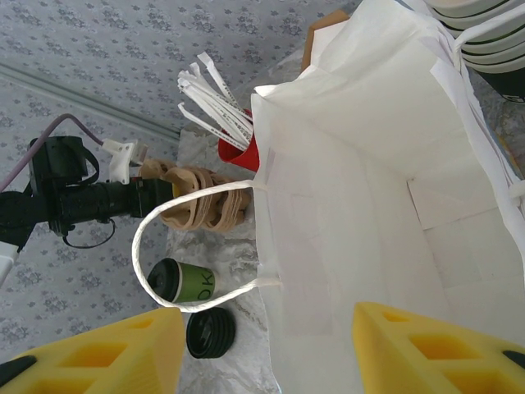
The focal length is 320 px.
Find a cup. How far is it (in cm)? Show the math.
Location: (177, 282)
Opposite edges: (149, 274), (214, 292)
Apparent span = √((214 - 149)² + (292 - 274)²) = 67 px
Physical span ≈ 13.2 cm
Depth = focal length × physical span / apparent span = 320 × 13.2 / 67 = 63.0 cm
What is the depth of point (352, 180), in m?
0.296
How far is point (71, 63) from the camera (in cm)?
75.2
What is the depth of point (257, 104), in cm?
23.7
